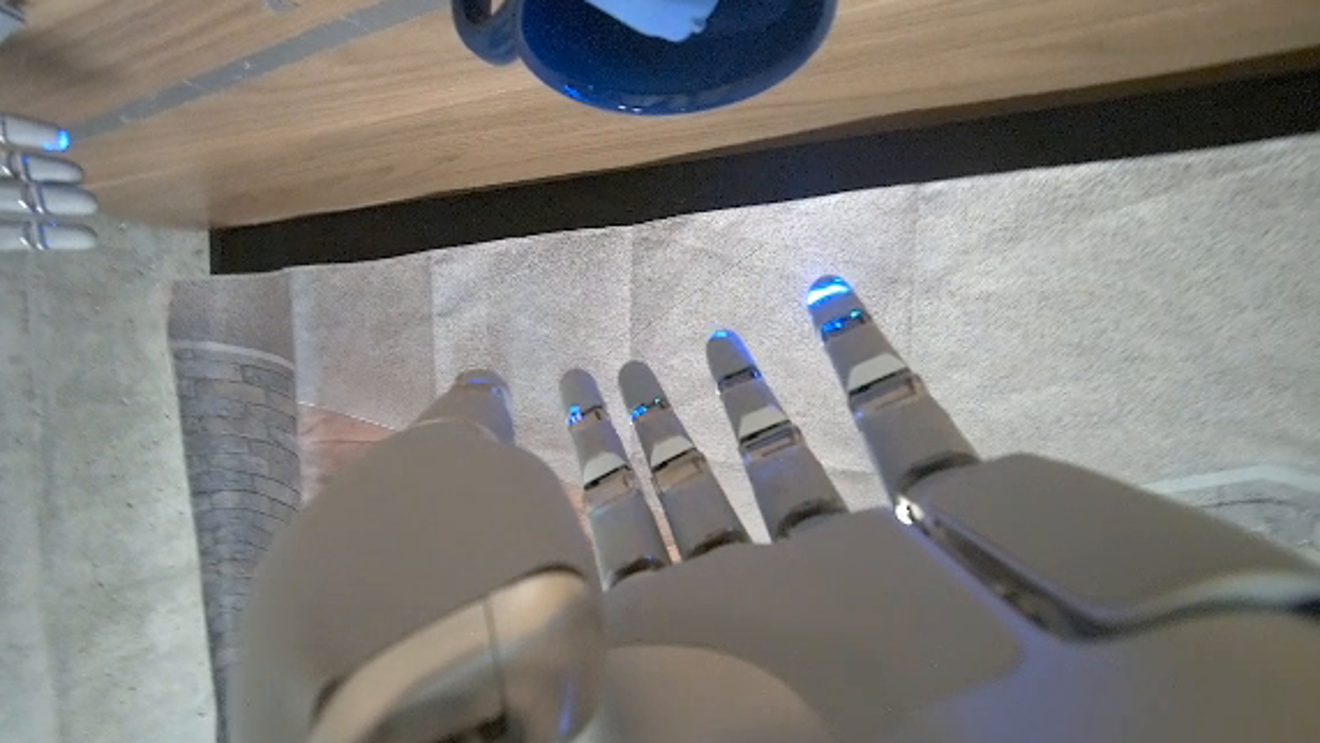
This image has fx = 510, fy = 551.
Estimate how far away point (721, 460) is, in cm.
43.6
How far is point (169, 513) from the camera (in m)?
0.805
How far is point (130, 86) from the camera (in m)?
0.375
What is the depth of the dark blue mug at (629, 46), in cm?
15.6
